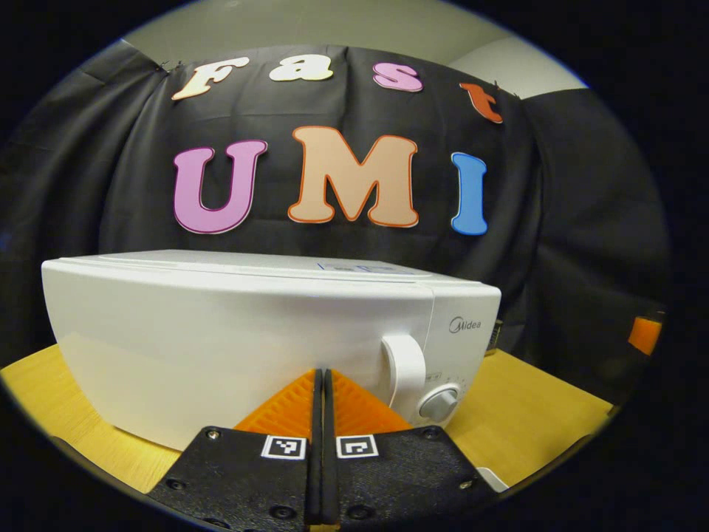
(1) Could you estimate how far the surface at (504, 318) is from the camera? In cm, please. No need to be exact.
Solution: 76 centimetres
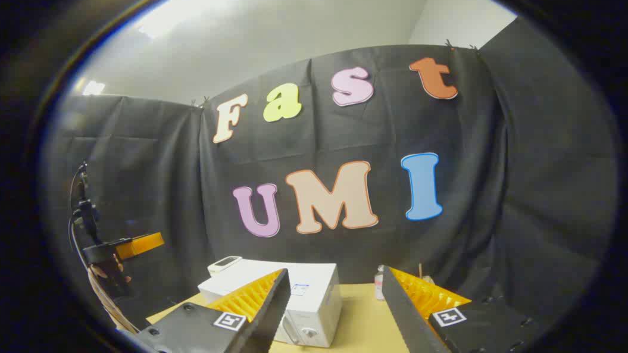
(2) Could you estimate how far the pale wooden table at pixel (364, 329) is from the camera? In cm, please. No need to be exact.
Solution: 43 centimetres
